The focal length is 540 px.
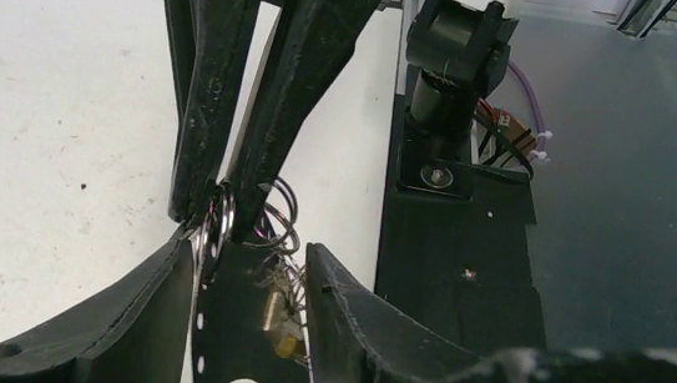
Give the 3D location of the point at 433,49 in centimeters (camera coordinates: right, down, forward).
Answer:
(7.9, -12.2, 47.6)

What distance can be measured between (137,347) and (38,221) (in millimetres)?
430

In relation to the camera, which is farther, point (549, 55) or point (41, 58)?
point (549, 55)

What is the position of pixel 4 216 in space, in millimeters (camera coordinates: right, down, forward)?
(-297, 22, 444)

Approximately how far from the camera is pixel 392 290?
447 millimetres

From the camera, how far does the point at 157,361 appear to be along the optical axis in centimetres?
9.8

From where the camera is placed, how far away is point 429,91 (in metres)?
0.53

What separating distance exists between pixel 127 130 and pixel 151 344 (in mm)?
485

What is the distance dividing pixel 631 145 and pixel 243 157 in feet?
1.93

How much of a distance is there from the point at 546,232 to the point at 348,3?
44.5 centimetres

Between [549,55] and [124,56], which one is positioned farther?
[549,55]

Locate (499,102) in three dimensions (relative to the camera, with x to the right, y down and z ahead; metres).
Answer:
(0.178, -0.100, 0.634)

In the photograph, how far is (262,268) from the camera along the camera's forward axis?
132mm

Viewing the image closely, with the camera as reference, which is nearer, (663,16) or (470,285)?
(470,285)

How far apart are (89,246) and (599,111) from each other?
557 mm

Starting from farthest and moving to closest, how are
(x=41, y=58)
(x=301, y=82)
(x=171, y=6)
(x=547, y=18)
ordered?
(x=547, y=18), (x=41, y=58), (x=171, y=6), (x=301, y=82)

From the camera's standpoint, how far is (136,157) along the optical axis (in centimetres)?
50.9

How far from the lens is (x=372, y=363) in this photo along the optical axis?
6.9cm

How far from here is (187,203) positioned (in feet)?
0.40

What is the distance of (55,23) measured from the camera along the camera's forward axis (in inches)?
25.28

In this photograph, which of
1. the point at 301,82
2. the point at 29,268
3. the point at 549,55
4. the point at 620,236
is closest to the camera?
the point at 301,82

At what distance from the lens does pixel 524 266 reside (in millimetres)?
481

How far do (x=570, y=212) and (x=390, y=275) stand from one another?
19.4cm
